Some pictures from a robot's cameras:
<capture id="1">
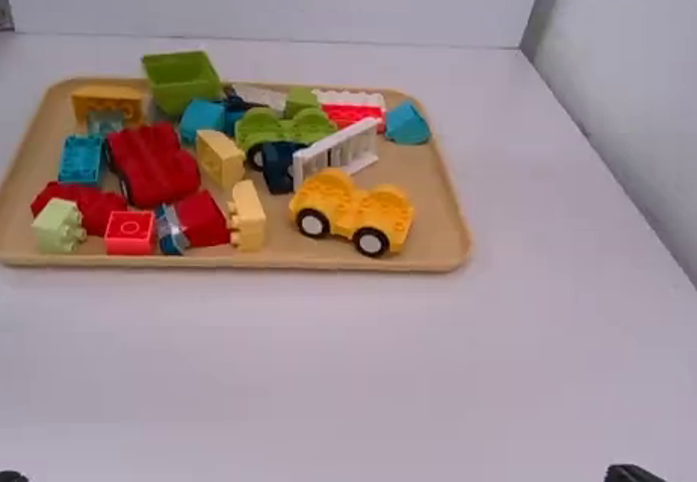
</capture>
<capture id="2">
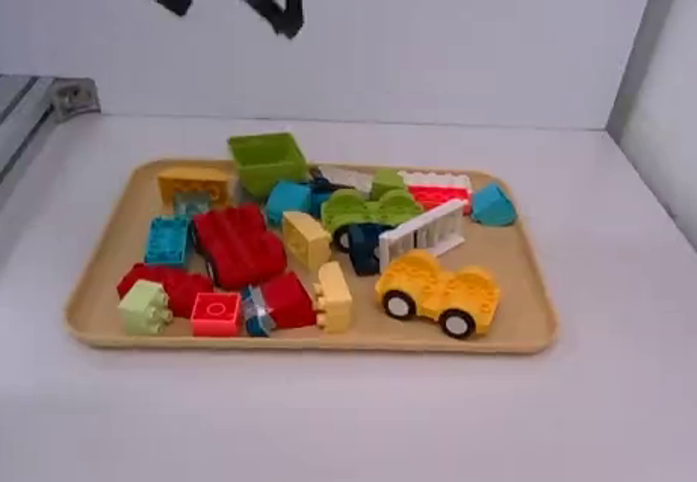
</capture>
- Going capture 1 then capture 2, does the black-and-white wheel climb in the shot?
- no
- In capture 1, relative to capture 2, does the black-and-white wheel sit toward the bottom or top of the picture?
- top
